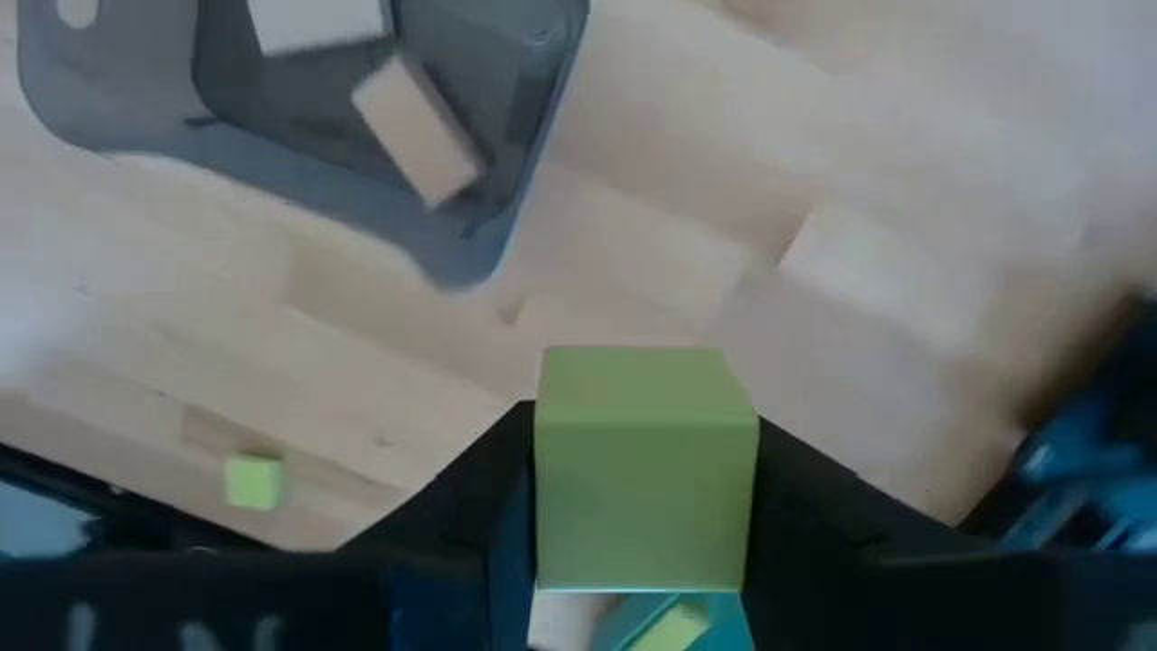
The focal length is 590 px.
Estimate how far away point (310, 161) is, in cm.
31.1
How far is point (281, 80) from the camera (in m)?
0.297
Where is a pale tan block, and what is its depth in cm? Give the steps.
Position in the image: (400, 102)
Edges: (376, 72), (461, 189)
Span in pixels = √((461 − 376)² + (189 − 72)²) = 145 px
Real span ≈ 6.3 cm
Depth = focal length × real span ÷ span in pixels = 590 × 6.3 ÷ 145 = 25.6 cm
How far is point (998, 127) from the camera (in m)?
0.275
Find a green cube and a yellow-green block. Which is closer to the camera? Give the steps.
Green cube: pixel (644, 413), depth ≈ 8.2 cm
Yellow-green block: pixel (255, 472), depth ≈ 37.7 cm
Comparison: 8.2 < 37.7
Closer to the camera: green cube
